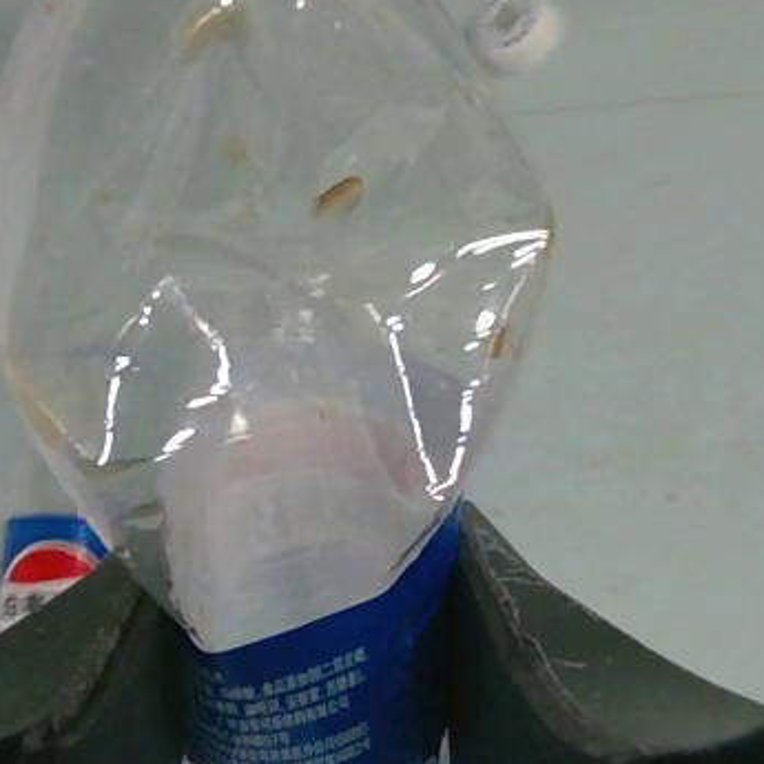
> If this photo were flipped vertically, which side of the blue-labelled bottle at <273, 229> would the white cap at <512, 34> appear on, right or left? Format: JSON
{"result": "right"}
> If a vertical line is drawn on the image halfway between the blue-labelled bottle at <273, 229> and the white cap at <512, 34>, is the white cap at <512, 34> to its right or left? Format: JSON
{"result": "right"}
> Using screen coordinates where y increases downward, is the dy needed to move a cursor from the blue-labelled bottle at <273, 229> to the white cap at <512, 34> negative or positive? Format: JSON
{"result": "negative"}
> If the gripper traveled in a straight line from the camera to each object, which trip would be longer, the blue-labelled bottle at <273, 229> or the white cap at <512, 34>? Format: JSON
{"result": "the white cap"}
